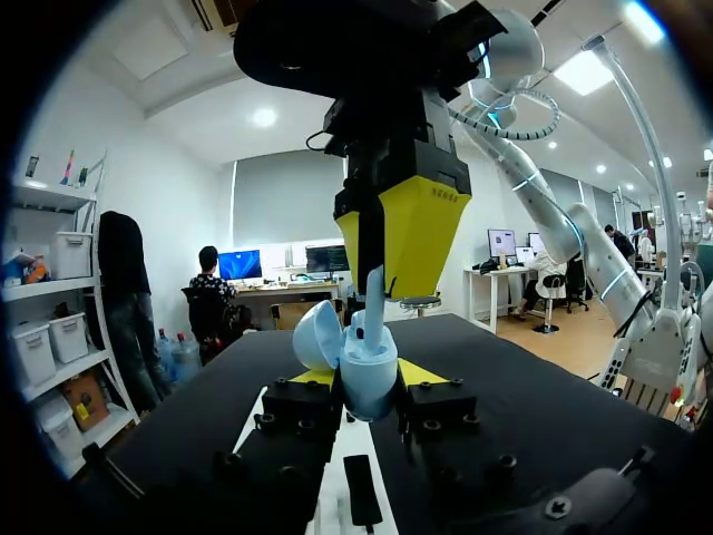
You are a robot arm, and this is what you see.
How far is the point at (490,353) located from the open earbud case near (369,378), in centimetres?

~41.6 centimetres

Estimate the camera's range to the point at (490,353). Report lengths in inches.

~15.7 inches

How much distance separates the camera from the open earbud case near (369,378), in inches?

~3.2 inches

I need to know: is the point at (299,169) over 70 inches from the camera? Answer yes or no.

Yes

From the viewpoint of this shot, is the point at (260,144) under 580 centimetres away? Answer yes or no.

Yes

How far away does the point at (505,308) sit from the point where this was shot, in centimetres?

~285.0 centimetres

